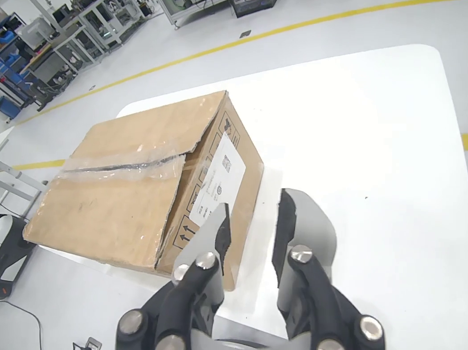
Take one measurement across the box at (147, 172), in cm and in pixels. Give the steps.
True size ≈ 33.9 cm
Edge pixels: (72, 154), (255, 199)
Size in pixels = √((255 − 72)² + (199 − 154)²) = 188 px
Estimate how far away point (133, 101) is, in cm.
241.1
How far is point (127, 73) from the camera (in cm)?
302.0
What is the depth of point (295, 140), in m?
0.414
